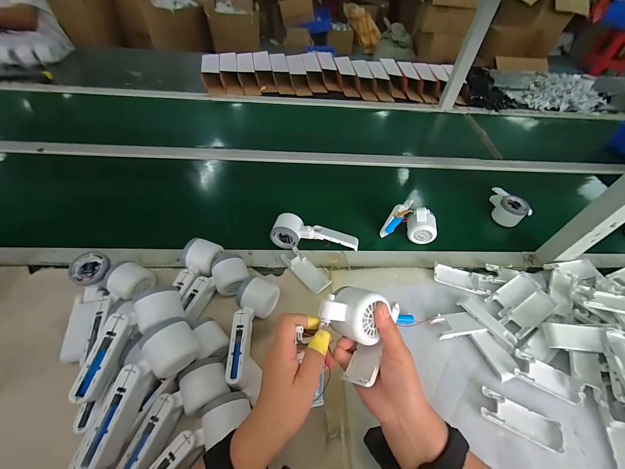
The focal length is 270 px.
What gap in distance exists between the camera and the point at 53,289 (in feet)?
1.490

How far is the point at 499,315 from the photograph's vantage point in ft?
1.563

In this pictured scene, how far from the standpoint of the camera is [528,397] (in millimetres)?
403

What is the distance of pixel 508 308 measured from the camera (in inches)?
18.92

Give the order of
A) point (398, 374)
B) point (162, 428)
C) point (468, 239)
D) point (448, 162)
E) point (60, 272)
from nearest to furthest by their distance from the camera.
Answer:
point (398, 374), point (162, 428), point (60, 272), point (468, 239), point (448, 162)

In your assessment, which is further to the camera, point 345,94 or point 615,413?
point 345,94

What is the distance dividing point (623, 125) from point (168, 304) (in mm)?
1280

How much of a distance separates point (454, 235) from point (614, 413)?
42.7 centimetres

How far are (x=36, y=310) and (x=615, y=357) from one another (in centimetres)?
88.3

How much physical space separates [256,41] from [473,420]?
250.5 cm

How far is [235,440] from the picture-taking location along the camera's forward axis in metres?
0.262

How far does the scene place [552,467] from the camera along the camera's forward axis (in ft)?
1.159

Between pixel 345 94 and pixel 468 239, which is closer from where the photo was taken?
pixel 468 239

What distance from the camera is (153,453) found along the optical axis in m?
0.319

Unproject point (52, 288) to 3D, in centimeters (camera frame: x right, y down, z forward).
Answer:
(-43.6, 9.1, 45.4)

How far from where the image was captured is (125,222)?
1092mm

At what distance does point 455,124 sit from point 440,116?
0.194ft

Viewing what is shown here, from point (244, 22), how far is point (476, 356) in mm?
2424

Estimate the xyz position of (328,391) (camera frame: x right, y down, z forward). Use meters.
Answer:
(0.024, 0.229, 0.394)

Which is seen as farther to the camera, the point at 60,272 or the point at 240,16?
the point at 240,16

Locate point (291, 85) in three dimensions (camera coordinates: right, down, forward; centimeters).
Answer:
(-7.7, -53.6, 97.6)

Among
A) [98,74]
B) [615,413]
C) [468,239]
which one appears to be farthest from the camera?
[98,74]

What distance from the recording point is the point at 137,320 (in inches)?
14.70
